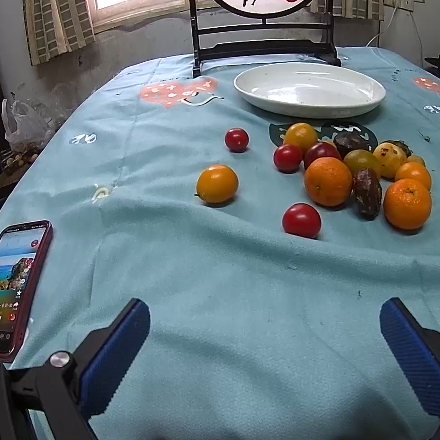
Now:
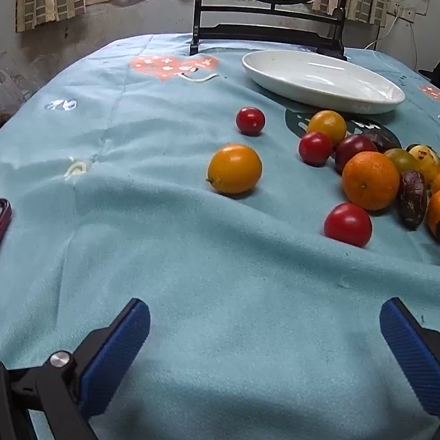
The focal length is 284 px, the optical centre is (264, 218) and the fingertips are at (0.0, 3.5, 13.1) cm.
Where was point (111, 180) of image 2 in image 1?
[126, 200]
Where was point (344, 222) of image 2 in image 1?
[296, 219]
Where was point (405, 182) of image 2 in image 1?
[355, 180]
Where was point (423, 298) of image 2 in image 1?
[360, 276]
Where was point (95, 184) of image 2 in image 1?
[115, 204]
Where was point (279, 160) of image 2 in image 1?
[259, 171]
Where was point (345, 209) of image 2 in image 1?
[298, 208]
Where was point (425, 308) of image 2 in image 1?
[363, 285]
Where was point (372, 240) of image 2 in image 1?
[325, 231]
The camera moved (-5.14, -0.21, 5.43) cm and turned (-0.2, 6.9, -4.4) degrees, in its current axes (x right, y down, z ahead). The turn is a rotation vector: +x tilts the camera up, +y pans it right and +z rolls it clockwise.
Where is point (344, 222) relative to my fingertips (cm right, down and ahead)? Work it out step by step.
Same point in image 1: (296, 219)
Lens distortion: small
Corrected for the turn = (296, 219) rotated by (0.2, -6.9, 4.4) degrees = (262, 219)
Shift in x = 262 - 344 = -82 px
Pixels from centre = 262 - 264 = -2 px
Depth = (focal length * move right - pixels from centre * move ahead) / shift = (284 * (-5.14) - (-2) * 5.43) / (-82) = (-1459.76 - (-10.86)) / (-82) = -1448.9 / (-82) = 17.7 cm
Right of the camera = (x - centre x) * depth / focal length = (344 - 264) * 17.7 / 284 = 5.0 cm
Down from the camera = (y - centre y) * depth / focal length = (222 - 218) * 17.7 / 284 = 0.2 cm
From the fingertips = (right, down, depth) - fingertips = (5.0, 0.2, 17.7) - (0.0, 3.5, 13.1) = (5.0, -3.3, 4.6) cm
Would closing now pinch that exact spot? no
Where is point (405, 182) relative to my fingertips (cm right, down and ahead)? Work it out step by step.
Same point in image 1: (355, 180)
Lens distortion: too large to triangulate
Depth ≈ 19.2 cm
Right of the camera ≈ 10.5 cm
Down from the camera ≈ -2.7 cm
From the fingertips = (right, down, depth) - fingertips = (10.5, -2.7, 19.2) - (0.0, 3.5, 13.1) = (10.5, -6.2, 6.1) cm
Would closing now pinch that exact spot? no
